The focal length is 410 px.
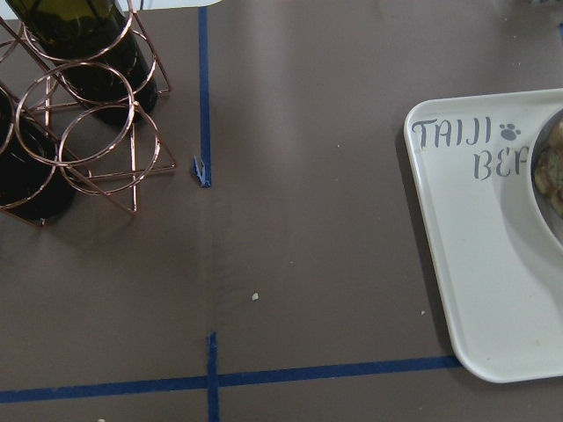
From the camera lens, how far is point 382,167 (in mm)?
403

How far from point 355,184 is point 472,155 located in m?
0.120

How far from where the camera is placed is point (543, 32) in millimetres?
450

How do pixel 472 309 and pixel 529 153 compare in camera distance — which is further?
pixel 529 153

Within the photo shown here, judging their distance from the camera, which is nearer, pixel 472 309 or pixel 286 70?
pixel 472 309

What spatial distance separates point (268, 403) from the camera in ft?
1.112

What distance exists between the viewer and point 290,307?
1.190 ft

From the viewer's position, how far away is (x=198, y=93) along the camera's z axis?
43.2cm

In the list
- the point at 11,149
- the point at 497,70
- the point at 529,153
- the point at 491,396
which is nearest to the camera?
the point at 11,149

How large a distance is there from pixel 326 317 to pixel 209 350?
0.345 feet

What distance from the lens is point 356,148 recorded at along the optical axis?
1.344 feet

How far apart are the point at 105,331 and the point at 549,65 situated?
20.48 inches

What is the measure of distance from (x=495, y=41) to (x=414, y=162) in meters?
0.183

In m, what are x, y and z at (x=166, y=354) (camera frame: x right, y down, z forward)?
(-0.099, 0.122, 0.352)

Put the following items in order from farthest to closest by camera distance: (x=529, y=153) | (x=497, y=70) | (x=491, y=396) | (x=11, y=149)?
(x=497, y=70), (x=529, y=153), (x=491, y=396), (x=11, y=149)

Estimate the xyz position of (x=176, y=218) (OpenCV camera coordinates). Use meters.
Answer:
(-0.101, 0.005, 0.390)

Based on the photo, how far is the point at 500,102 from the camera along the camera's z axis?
417 millimetres

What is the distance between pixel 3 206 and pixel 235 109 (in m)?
0.227

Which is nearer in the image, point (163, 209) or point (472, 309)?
point (472, 309)

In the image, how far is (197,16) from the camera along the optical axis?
46.4cm

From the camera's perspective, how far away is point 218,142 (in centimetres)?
41.4

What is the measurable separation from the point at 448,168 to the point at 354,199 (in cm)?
9.8

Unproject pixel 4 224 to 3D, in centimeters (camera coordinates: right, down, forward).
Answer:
(-26.6, 1.1, 39.2)
